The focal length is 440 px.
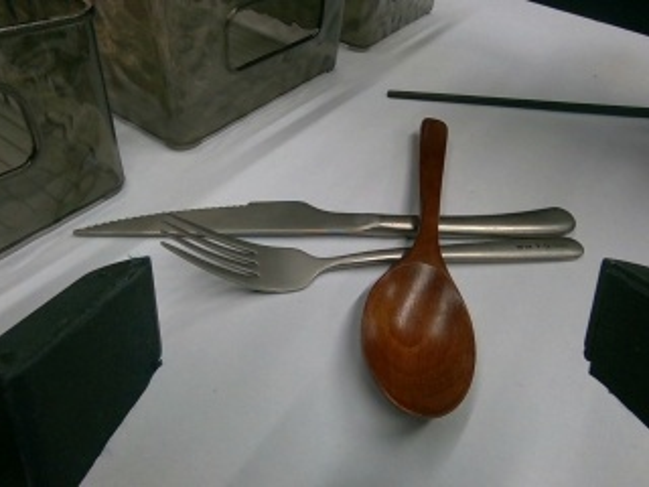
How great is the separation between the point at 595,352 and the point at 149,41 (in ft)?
0.666

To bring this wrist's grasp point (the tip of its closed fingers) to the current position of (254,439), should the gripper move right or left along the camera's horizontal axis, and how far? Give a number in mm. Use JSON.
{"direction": "left", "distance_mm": 33}

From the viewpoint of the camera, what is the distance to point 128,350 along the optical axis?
0.245ft

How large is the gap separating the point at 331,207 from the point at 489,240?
0.257 feet

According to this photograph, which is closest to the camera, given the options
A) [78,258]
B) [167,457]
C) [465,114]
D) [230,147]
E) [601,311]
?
[601,311]

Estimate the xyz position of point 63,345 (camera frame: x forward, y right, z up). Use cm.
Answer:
(5.9, -3.5, -1.4)

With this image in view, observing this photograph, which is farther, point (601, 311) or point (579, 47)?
point (579, 47)

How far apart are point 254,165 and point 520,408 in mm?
163

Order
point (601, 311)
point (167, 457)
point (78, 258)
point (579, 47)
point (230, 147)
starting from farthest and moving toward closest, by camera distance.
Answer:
point (579, 47)
point (230, 147)
point (78, 258)
point (167, 457)
point (601, 311)

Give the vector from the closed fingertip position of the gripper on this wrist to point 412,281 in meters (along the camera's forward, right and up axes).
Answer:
(0.051, 0.021, -0.007)

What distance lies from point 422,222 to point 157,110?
140mm

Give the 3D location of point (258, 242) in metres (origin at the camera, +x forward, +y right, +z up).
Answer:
(0.192, -0.028, 0.000)

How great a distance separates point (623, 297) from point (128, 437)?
0.439 feet

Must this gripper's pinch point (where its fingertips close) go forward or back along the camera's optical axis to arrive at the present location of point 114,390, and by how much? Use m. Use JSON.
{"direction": "back", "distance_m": 0.042}

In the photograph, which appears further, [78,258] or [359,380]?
[78,258]

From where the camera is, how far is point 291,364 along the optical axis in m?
0.155

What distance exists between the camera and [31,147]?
15.9 centimetres

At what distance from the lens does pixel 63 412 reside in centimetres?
6.0

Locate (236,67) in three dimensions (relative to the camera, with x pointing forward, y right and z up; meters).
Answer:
(0.230, -0.046, 0.092)

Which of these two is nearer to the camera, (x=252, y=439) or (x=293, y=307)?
(x=252, y=439)

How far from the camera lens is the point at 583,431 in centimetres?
15.1

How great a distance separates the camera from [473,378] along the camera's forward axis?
0.160 meters

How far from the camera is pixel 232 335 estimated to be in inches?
6.30

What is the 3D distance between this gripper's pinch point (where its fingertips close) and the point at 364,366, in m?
0.058

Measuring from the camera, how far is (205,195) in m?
0.209

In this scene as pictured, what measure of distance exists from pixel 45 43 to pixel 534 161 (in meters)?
0.252

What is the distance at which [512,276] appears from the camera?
7.78 inches
